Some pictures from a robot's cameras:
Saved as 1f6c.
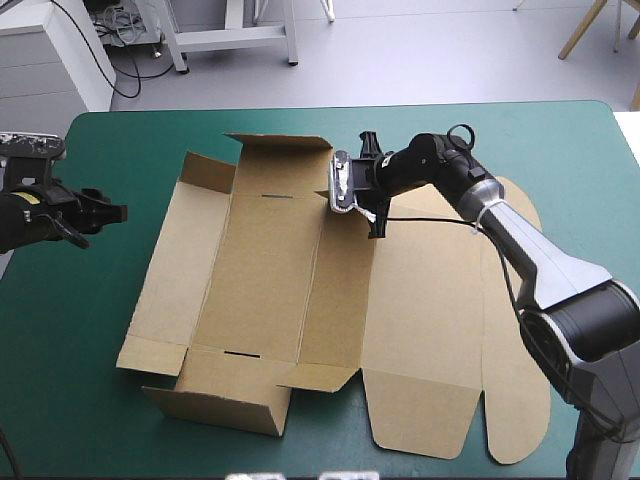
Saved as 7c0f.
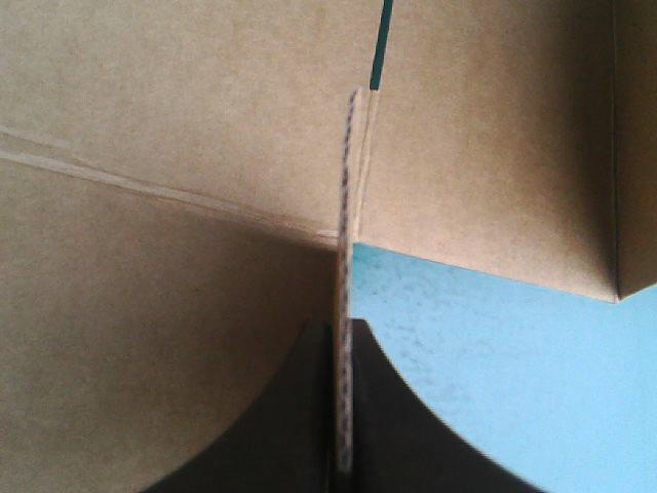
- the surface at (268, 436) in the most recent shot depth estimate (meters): 0.07
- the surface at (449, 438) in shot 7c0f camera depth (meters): 0.07
